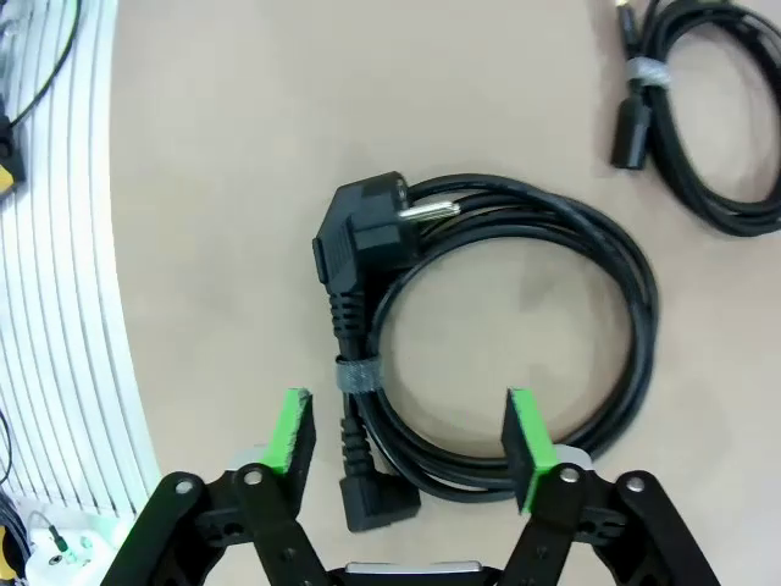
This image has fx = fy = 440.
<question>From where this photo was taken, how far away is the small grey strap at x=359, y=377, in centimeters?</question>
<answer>17.5 centimeters</answer>
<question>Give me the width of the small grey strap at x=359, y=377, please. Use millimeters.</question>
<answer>18 millimeters</answer>
